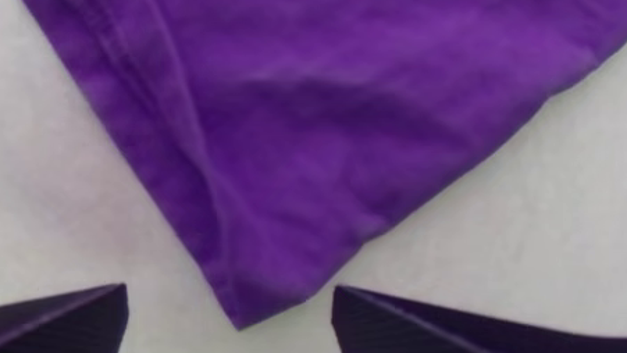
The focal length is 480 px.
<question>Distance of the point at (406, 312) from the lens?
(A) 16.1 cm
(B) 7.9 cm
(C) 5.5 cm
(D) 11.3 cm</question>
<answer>(B)</answer>
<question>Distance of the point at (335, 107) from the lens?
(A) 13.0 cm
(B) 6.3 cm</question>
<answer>(A)</answer>
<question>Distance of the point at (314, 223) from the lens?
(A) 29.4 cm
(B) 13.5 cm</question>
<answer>(B)</answer>
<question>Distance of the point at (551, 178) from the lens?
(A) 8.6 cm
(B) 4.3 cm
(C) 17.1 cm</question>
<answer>(C)</answer>
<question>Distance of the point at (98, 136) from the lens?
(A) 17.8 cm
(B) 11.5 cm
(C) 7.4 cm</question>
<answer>(B)</answer>
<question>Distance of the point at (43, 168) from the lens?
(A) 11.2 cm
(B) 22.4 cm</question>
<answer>(A)</answer>
